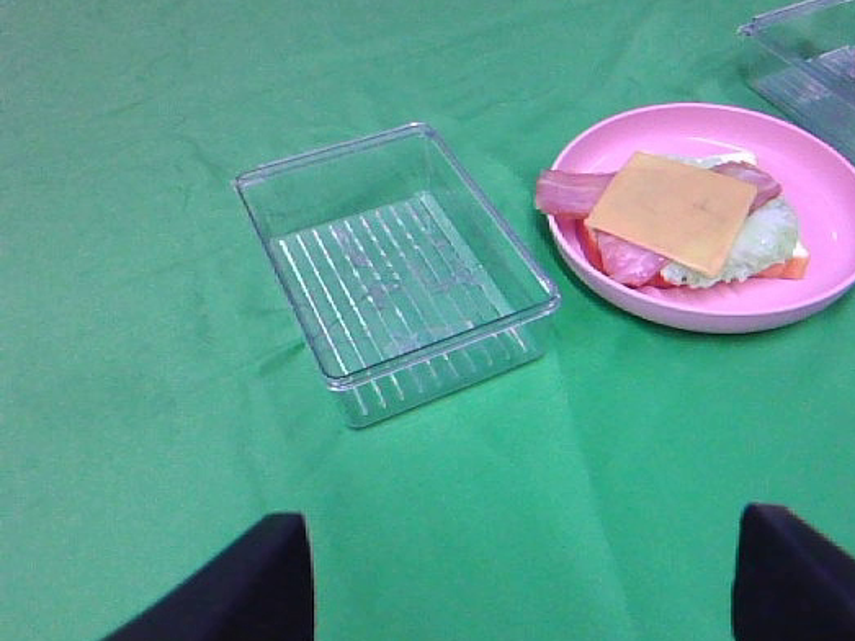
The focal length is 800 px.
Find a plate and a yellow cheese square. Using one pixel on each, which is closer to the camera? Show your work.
Plate: pixel (829, 193), depth ≈ 54.3 cm
Yellow cheese square: pixel (680, 210), depth ≈ 49.2 cm
Comparison: 49.2 < 54.3
Closer: yellow cheese square
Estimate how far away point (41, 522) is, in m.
0.399
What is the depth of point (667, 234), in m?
0.481
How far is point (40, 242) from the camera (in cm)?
53.2
